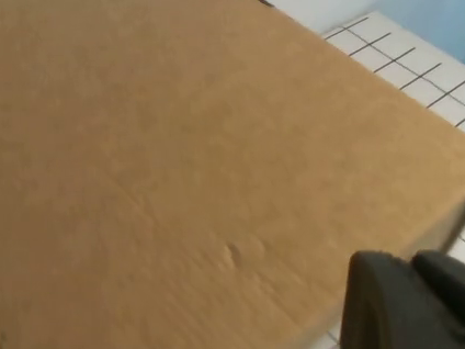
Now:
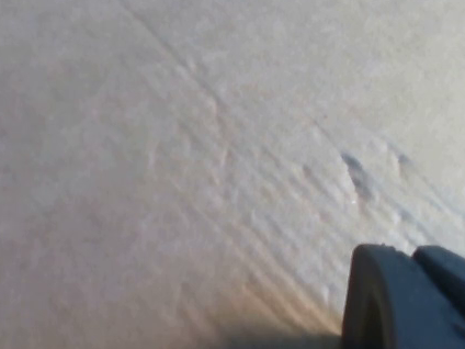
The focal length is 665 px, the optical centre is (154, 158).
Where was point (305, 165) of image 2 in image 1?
[203, 252]
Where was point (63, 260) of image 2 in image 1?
[62, 302]
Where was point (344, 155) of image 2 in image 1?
[229, 245]
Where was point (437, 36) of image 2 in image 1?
[305, 173]
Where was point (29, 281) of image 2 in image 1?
[45, 311]
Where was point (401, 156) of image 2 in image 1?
[267, 245]
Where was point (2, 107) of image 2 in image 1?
[37, 231]
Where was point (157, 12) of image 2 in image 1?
[124, 176]
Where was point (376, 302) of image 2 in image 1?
on the gripper
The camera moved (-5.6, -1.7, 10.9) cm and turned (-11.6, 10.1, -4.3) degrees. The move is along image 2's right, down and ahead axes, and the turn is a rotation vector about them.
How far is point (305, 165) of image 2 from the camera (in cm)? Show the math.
In image 1: (203, 252)
Lens distortion: small
Corrected for the turn = (203, 252) rotated by (11.6, -10.1, 4.3) degrees = (83, 116)
Shift in x = 83 - 305 = -222 px
Pixels from centre = 83 - 154 = -71 px
Depth = (focal length × move right - pixels from centre × move ahead) / shift = (665 × (-5.6) - (-71) × 10.9) / (-222) = (-3724 - (-773.9)) / (-222) = -2950.1 / (-222) = 13.3 cm
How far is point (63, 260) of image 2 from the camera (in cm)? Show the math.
In image 1: (62, 302)
Lens distortion: small
Corrected for the turn = (62, 302) rotated by (11.6, -10.1, 4.3) degrees = (-64, 156)
Shift in x = -64 - 63 = -127 px
Pixels from centre = -64 - 154 = -218 px
Depth = (focal length × move right - pixels from centre × move ahead) / shift = (665 × (-5.6) - (-218) × 10.9) / (-127) = (-3724 - (-2376.2)) / (-127) = -1347.8 / (-127) = 10.6 cm
